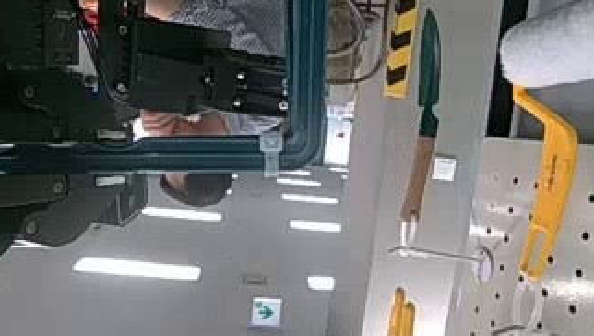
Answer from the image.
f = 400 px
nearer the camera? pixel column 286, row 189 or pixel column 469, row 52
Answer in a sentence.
Pixel column 469, row 52 is the nearer one.
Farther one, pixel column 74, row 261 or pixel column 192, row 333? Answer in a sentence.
Pixel column 74, row 261 is the farther one.
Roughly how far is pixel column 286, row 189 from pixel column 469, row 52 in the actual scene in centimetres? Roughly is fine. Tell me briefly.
Just about 319 centimetres.
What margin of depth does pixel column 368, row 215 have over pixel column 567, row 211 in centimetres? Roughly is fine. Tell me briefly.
213 centimetres behind.
